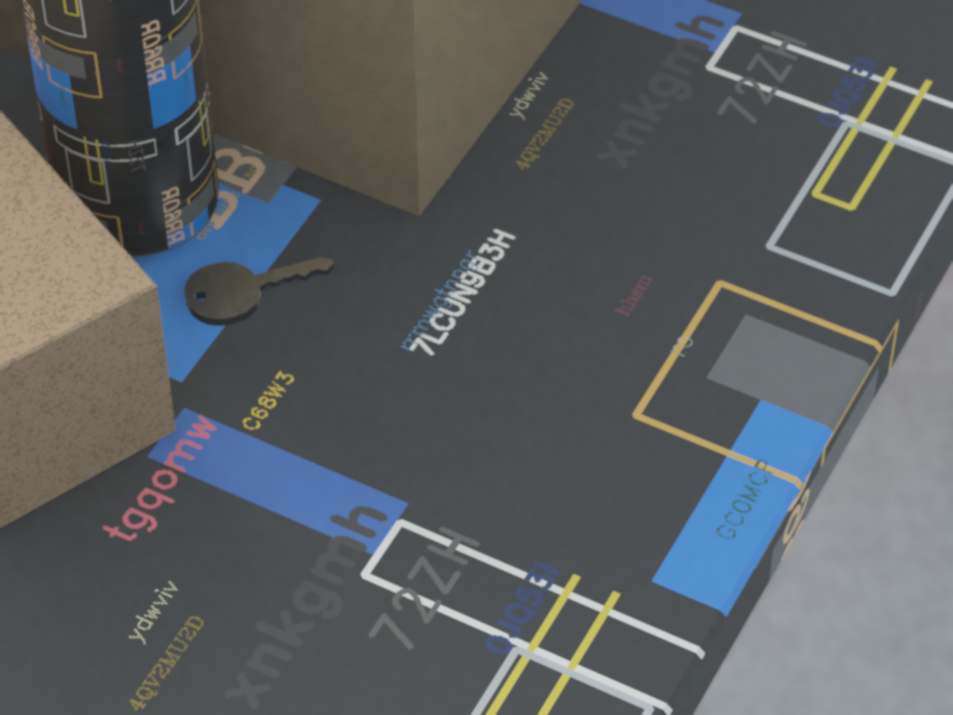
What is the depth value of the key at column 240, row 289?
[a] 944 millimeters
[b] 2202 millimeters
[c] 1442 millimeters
a
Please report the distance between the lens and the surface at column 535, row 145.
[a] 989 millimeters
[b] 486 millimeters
a
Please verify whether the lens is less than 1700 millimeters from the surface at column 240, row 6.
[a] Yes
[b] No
a
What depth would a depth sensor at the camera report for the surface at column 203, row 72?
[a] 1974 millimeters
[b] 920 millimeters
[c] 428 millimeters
b
